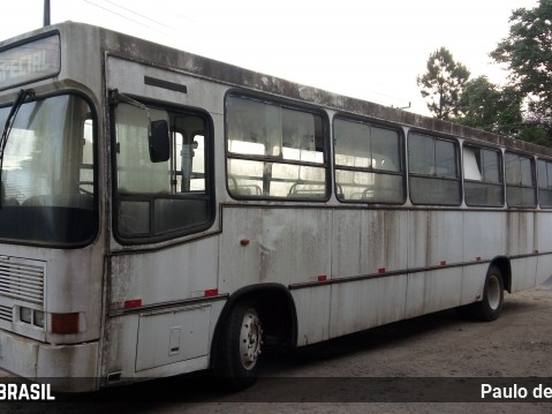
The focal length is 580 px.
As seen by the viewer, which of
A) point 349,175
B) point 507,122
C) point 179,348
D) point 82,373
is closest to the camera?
point 82,373

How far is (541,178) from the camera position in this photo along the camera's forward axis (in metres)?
12.0

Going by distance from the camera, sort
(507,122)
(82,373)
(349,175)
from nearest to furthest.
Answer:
(82,373) → (349,175) → (507,122)

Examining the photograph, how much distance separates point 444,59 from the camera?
41927mm

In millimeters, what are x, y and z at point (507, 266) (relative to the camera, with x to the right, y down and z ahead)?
(4175, 1082, 10631)

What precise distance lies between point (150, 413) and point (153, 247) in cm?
148

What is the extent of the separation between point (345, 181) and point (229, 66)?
2.13 meters

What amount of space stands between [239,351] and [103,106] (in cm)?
260

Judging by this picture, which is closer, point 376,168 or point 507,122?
point 376,168

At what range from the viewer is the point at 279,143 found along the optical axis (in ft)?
20.0

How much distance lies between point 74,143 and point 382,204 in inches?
171

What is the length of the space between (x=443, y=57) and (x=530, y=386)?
129 feet

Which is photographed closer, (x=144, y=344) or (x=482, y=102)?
(x=144, y=344)

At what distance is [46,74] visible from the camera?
4.39 meters

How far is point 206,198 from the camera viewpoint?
5249mm

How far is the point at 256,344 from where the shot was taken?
576 centimetres

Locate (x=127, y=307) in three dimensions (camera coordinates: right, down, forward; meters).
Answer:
(-1.16, 0.78, 4.45)

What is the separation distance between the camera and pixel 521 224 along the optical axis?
432 inches

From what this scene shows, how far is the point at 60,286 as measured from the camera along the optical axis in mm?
4111

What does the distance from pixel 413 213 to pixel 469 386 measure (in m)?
2.72

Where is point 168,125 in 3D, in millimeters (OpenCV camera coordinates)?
(-916, -698, 4888)

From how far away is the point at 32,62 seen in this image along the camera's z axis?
454 cm
